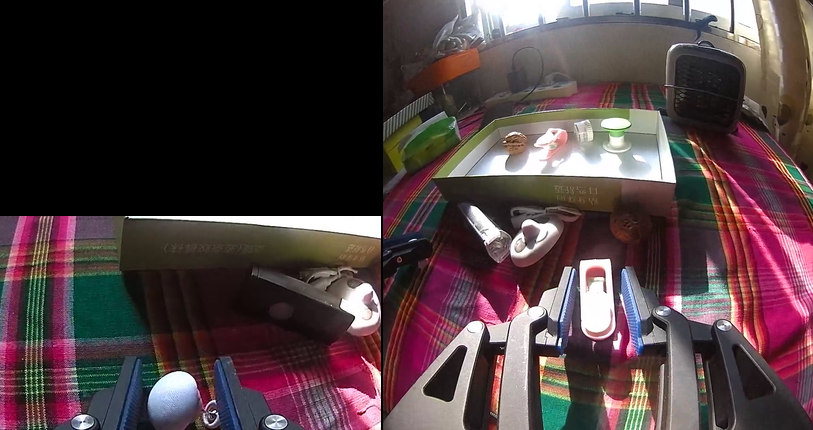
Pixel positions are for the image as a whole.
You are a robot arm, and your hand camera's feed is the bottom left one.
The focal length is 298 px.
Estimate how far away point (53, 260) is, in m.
0.155
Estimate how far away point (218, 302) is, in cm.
16.1
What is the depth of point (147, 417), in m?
0.117
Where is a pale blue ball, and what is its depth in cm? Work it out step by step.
Pixel: (172, 403)
Edges: (149, 422), (197, 384)
Apparent size = sqrt((197 - 149)**2 + (422 - 384)**2) = 61 px
Physical size ~ 2.3 cm
Depth = focal length * physical size / apparent size = 298 * 2.3 / 61 = 11.2 cm
